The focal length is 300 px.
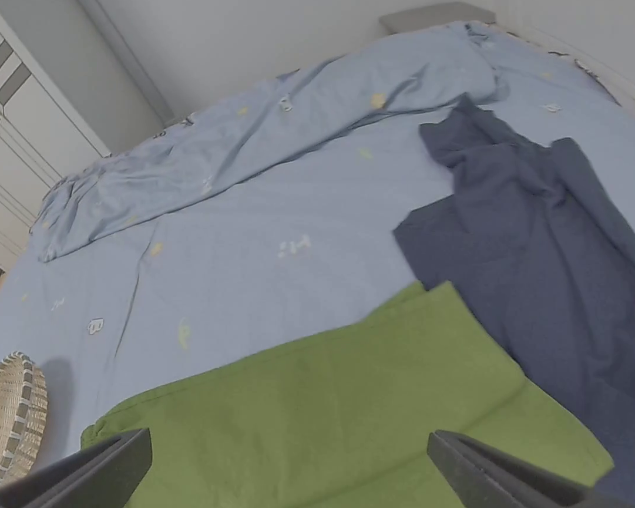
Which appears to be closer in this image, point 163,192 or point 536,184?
point 536,184

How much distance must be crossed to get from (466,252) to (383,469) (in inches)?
9.63

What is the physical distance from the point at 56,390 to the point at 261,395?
43.7 cm

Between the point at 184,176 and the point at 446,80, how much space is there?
574 mm

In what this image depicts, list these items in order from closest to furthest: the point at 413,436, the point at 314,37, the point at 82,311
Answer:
1. the point at 413,436
2. the point at 82,311
3. the point at 314,37

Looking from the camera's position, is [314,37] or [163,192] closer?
[163,192]

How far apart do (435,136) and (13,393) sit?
0.946 metres

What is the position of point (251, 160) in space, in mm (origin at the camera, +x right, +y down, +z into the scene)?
(-130, -190, 595)

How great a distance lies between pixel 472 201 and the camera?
14.48 inches

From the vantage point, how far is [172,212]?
0.622m

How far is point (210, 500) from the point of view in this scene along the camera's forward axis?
0.701 feet

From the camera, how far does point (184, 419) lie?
0.295 metres

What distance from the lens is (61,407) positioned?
1.207 ft

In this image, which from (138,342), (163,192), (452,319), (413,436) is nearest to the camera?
(413,436)

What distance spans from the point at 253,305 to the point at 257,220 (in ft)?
0.544

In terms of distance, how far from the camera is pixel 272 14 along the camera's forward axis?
1.160m

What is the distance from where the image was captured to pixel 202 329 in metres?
0.389

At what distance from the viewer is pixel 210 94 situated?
1427mm

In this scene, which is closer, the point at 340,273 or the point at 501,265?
the point at 501,265

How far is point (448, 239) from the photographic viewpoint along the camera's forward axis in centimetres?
35.5

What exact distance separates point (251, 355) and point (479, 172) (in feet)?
1.222

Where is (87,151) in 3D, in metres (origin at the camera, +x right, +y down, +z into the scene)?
(-0.952, -0.462, 1.056)

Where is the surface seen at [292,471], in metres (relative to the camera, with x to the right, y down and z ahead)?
(-0.018, 0.185, 0.221)
